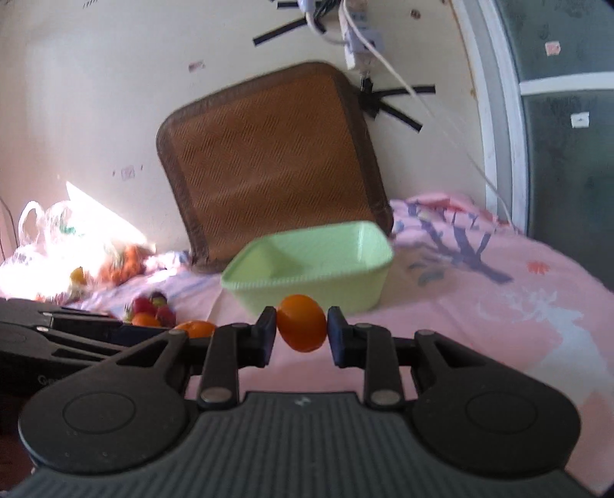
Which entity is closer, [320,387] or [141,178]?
[320,387]

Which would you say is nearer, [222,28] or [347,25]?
[347,25]

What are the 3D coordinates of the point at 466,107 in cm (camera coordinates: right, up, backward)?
(34.2, 28.9, -47.2)

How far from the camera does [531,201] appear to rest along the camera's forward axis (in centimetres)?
40.2

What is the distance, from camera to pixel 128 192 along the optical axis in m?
0.529

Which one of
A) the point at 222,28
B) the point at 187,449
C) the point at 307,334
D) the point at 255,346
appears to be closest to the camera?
the point at 187,449

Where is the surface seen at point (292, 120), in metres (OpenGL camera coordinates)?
(-0.015, 0.223, -0.471)

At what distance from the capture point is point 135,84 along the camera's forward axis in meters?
0.452

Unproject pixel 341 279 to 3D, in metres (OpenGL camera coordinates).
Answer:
(0.035, -0.029, -0.245)

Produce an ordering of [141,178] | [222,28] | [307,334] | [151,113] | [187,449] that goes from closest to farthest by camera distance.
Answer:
[187,449]
[307,334]
[222,28]
[151,113]
[141,178]

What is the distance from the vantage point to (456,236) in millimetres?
392

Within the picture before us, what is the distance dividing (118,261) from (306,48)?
0.577 meters

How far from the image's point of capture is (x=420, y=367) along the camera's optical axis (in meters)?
0.076

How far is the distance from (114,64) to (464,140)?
771 mm

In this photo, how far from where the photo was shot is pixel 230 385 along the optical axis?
61 mm

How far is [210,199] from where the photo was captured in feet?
1.712

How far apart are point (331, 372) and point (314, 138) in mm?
398

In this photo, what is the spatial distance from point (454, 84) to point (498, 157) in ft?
0.576

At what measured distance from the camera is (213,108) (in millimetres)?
465

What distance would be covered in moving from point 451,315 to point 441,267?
104 millimetres

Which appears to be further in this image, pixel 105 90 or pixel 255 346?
pixel 105 90

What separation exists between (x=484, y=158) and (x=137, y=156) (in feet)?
2.402

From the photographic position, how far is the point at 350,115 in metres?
0.465
